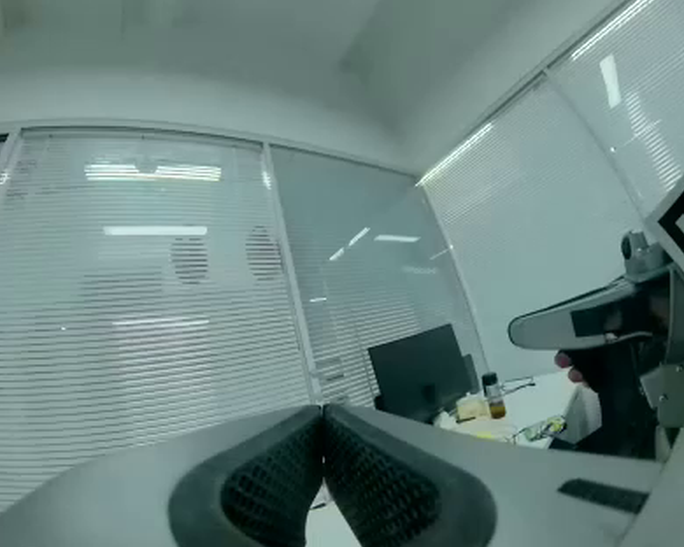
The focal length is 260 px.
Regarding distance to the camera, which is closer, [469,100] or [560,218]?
[560,218]

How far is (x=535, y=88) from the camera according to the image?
143.6cm

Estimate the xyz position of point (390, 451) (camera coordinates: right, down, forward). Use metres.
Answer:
(0.015, 0.054, 0.070)

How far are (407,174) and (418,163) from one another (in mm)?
251

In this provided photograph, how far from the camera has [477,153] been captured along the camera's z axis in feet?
6.026

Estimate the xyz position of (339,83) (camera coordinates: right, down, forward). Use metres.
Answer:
(-0.003, -1.784, 2.178)

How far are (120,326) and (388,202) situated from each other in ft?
5.502

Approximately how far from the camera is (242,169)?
131.5 cm

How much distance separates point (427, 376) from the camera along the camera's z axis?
1.178m

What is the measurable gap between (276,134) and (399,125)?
1434 millimetres

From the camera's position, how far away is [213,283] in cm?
102.0

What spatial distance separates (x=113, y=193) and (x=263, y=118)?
1.004 metres

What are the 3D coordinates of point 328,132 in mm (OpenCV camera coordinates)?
(-85, -1014, 1768)

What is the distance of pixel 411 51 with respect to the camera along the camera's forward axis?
7.182 ft

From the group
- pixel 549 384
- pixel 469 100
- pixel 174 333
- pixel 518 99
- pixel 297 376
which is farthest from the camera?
pixel 469 100

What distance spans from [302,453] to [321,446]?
13mm

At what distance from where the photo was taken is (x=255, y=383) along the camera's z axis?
0.952 metres

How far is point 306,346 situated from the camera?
3.603ft

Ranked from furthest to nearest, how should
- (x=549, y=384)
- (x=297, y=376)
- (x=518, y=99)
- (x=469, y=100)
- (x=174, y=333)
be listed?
1. (x=469, y=100)
2. (x=518, y=99)
3. (x=549, y=384)
4. (x=297, y=376)
5. (x=174, y=333)

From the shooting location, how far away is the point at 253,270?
1.133 metres

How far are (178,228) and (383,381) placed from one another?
42.95 inches

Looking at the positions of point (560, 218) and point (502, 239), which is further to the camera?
point (502, 239)

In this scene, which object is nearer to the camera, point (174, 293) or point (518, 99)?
point (174, 293)
